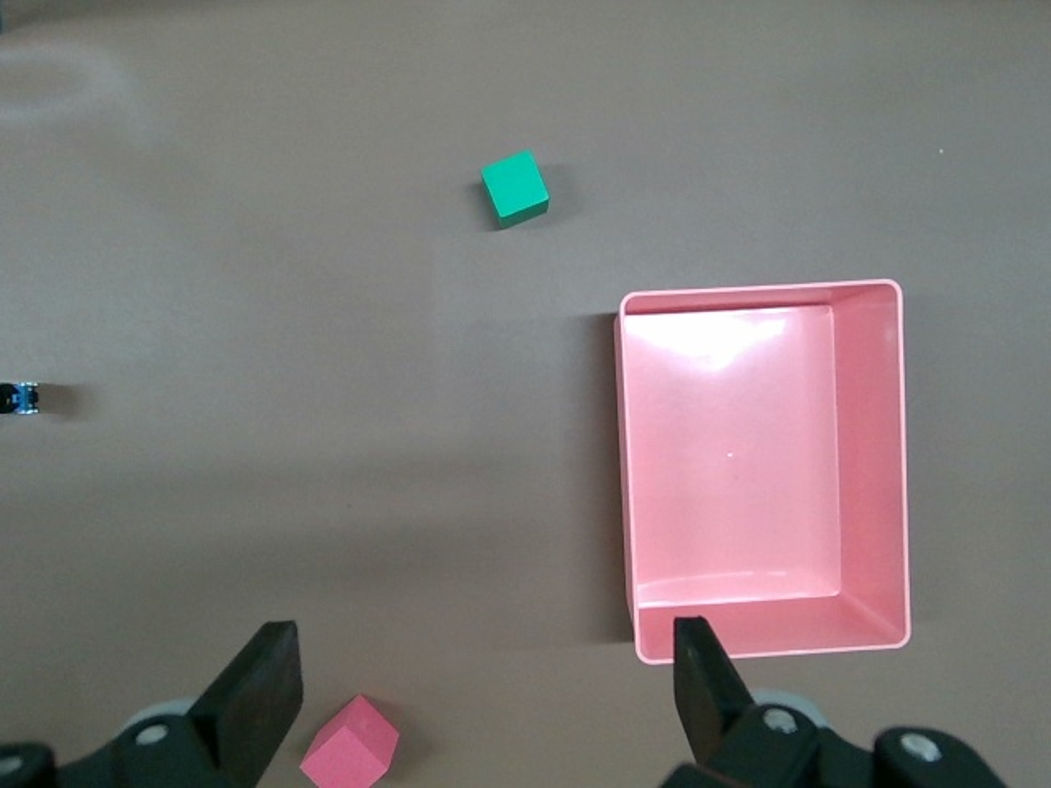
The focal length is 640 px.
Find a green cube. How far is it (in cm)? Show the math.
Location: (513, 179)
Endpoints: (492, 198), (541, 179)
Apparent size = sqrt((541 - 492)^2 + (198 - 179)^2) = 53 px
Actual size ≈ 4.8 cm
Depth = focal length * actual size / apparent size = 640 * 4.8 / 53 = 58.0 cm
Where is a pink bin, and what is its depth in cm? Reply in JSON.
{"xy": [761, 394], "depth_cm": 64.1}
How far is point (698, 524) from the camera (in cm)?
64.7
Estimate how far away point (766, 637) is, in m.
0.588
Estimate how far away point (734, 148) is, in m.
0.627
